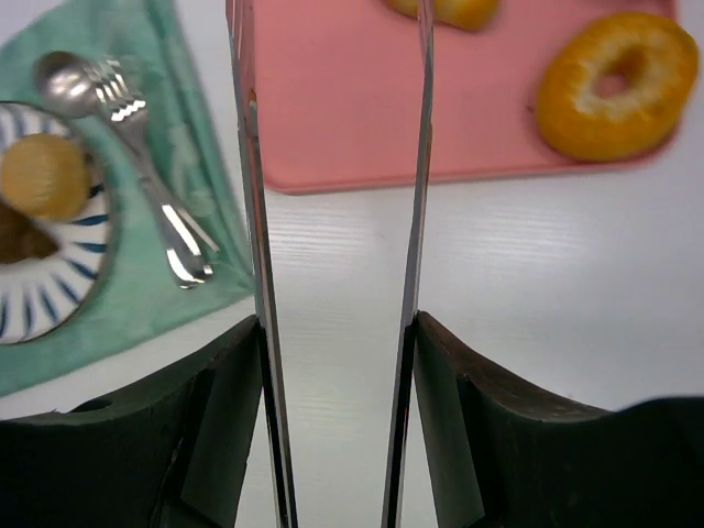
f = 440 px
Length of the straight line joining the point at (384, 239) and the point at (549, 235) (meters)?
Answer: 0.115 m
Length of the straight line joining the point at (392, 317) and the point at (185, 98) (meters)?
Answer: 0.230 m
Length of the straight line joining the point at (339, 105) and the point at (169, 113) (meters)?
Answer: 0.130 m
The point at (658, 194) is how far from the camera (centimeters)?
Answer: 28.9 cm
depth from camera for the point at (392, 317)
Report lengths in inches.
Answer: 12.5 in
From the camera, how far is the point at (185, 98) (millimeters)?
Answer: 333 mm
